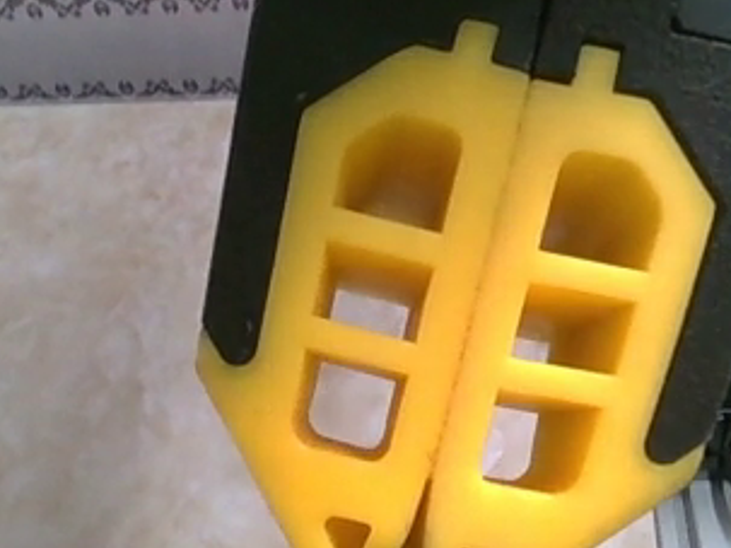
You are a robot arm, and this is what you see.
How far does the spot at pixel (423, 68) lie from the point of view of this shot?
(1) 18.1 cm
(2) 9.1 cm
2
What's the distance from my viewpoint to the spot at pixel (493, 184)?
(1) 15.6 cm
(2) 9.2 cm
2
The spot at pixel (423, 68) from the spot at pixel (493, 184), distance?
1.3 cm.
Please report the distance between the lens and the spot at pixel (522, 276).
(1) 37.9 cm
(2) 9.2 cm
(3) 18.7 cm
2
does the spot at pixel (317, 508) exceed 20 cm in distance from the camera
(1) Yes
(2) No
2
